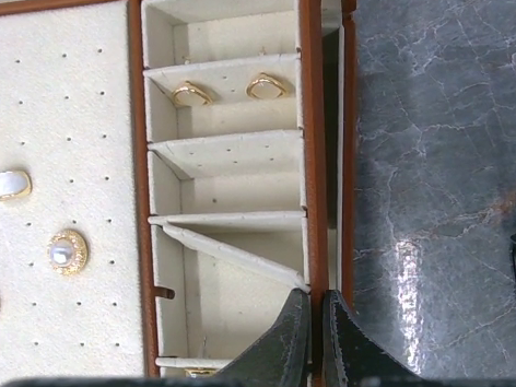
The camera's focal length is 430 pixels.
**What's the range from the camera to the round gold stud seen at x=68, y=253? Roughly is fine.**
It's 15 cm away.

